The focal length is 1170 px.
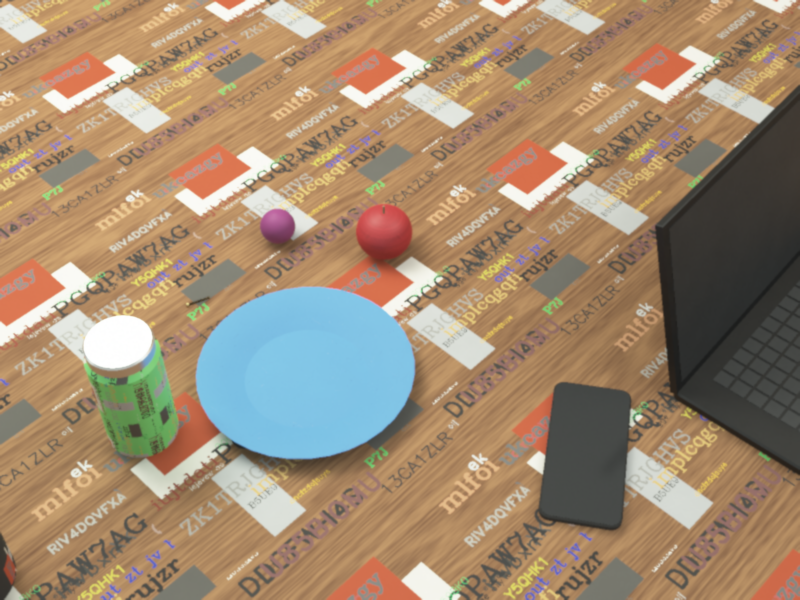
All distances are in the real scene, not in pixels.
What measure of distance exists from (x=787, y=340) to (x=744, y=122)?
36.6 centimetres

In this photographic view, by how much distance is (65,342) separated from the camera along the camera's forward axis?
4.049ft

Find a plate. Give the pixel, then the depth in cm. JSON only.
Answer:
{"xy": [305, 372], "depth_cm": 120.0}

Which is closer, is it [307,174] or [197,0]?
[307,174]

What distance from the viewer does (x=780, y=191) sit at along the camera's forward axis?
1206mm

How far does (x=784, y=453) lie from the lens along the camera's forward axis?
1.121m

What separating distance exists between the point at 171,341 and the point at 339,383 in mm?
189

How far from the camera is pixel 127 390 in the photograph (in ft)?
3.450

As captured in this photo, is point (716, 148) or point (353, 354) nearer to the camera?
point (353, 354)

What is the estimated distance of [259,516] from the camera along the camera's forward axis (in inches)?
43.02

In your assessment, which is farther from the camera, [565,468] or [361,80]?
[361,80]

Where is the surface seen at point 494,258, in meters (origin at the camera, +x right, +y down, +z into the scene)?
(0.106, -0.047, 1.311)

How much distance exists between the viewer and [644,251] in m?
1.317

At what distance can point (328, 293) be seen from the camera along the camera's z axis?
1.253m

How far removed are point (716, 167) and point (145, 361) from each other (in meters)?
0.557

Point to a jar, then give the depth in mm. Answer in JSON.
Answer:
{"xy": [130, 386], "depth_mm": 1049}

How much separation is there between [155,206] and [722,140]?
693mm

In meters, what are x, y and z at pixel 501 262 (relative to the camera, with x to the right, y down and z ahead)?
(0.113, -0.042, 1.307)

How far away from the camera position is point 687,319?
3.726 ft
